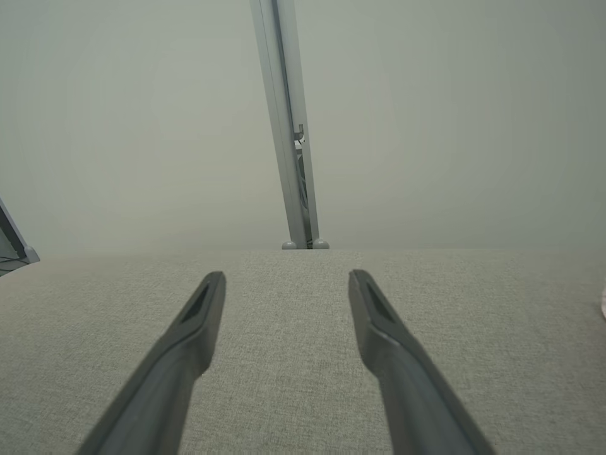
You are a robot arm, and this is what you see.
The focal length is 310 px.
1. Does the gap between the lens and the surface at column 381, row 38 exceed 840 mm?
No
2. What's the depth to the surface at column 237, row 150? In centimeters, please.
69.7 cm
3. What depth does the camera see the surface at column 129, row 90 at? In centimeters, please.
68.2 cm
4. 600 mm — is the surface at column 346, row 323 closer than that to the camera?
Yes
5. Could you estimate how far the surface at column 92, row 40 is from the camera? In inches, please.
25.6 in
